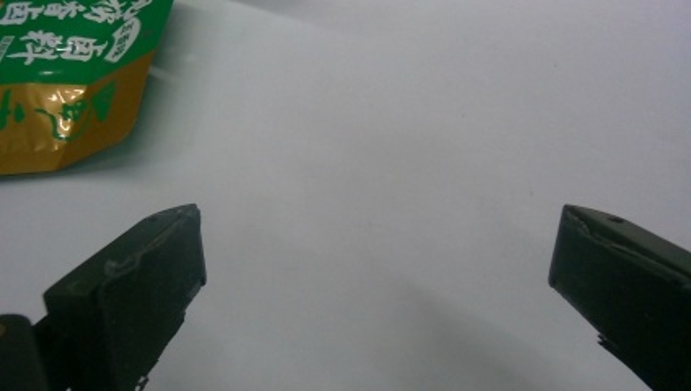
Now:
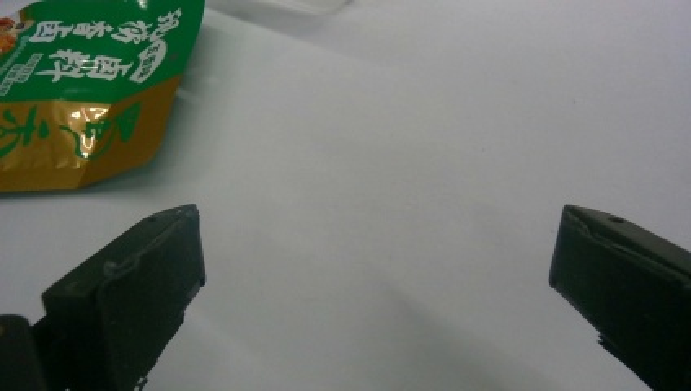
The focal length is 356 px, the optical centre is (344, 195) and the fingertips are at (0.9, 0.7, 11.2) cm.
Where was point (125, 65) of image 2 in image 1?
[100, 45]
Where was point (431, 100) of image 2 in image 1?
[415, 72]
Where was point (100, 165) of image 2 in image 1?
[77, 146]
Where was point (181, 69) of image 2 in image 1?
[154, 47]
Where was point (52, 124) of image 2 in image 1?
[28, 107]
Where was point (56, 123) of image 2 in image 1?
[31, 106]
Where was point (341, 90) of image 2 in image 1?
[323, 64]
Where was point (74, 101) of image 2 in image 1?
[49, 84]
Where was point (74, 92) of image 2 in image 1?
[48, 74]
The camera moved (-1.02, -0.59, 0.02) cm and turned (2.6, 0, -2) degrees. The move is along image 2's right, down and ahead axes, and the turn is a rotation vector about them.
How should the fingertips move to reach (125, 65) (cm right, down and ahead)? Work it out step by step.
Same point in image 1: (100, 45)
Lens distortion: small
With the camera's turn undone = (100, 45) rotated by (-2.6, 0, 2) degrees = (109, 55)
Parallax in x = 109 - 125 = -16 px
Pixels from centre = 109 - 344 = -235 px
Depth = (focal length × move right - pixels from centre × move ahead) / parallax = (356 × (-1.02) - (-235) × 0.02) / (-16) = (-363.12 - (-4.7)) / (-16) = -358.42 / (-16) = 22.4 cm
Right of the camera ≈ -14.0 cm
Down from the camera ≈ -8.3 cm
From the fingertips = (right, down, depth) - fingertips = (-14.0, -8.3, 22.4) - (0.9, 0.7, 11.2) = (-14.9, -9.0, 11.2) cm
Between the fingers? no
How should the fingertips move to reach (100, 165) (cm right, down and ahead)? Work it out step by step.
Same point in image 1: (77, 146)
Lens distortion: small
With the camera's turn undone = (77, 146) rotated by (-2.6, 0, 2) degrees = (80, 153)
Parallax in x = 80 - 100 = -20 px
Pixels from centre = 80 - 344 = -264 px
Depth = (focal length × move right - pixels from centre × move ahead) / parallax = (356 × (-1.02) - (-264) × 0.02) / (-20) = (-363.12 - (-5.28)) / (-20) = -357.84 / (-20) = 17.9 cm
Right of the camera = (x - centre x) × depth / focal length = (100 - 344) × 17.9 / 356 = -12.3 cm
Down from the camera = (y - centre y) × depth / focal length = (165 - 195) × 17.9 / 356 = -1.5 cm
From the fingertips = (right, down, depth) - fingertips = (-12.3, -1.5, 17.9) - (0.9, 0.7, 11.2) = (-13.2, -2.2, 6.7) cm
Between the fingers? no
